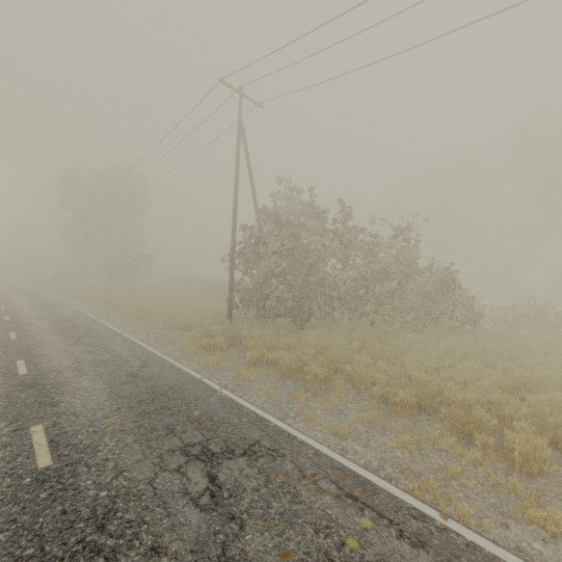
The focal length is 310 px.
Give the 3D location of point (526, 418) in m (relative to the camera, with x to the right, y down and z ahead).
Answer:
(5.13, 2.89, 6.54)

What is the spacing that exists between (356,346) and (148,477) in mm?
8506

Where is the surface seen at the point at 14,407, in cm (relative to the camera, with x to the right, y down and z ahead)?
(-554, 263, 628)

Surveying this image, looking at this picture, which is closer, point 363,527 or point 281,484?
point 363,527

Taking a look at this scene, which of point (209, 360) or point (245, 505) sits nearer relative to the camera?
point (245, 505)

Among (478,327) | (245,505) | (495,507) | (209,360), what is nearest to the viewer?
(245,505)

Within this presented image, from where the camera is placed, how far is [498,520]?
4098 millimetres

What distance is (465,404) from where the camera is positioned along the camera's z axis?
7.27 metres

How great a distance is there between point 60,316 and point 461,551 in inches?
766

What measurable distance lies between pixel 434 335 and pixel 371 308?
2.73 metres

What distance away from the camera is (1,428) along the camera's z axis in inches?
216

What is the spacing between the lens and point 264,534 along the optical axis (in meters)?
3.49

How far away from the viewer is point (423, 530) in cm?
369

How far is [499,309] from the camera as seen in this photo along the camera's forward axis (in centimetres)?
1652

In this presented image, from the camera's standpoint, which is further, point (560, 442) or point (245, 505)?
point (560, 442)

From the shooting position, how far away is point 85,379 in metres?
7.87

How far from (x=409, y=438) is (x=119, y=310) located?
62.2 ft

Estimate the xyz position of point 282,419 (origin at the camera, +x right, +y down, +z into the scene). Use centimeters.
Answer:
(4, 293, 649)

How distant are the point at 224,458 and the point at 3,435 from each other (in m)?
3.98

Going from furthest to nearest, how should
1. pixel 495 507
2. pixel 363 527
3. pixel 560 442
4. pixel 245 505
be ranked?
pixel 560 442
pixel 495 507
pixel 245 505
pixel 363 527

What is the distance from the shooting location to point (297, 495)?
415 centimetres
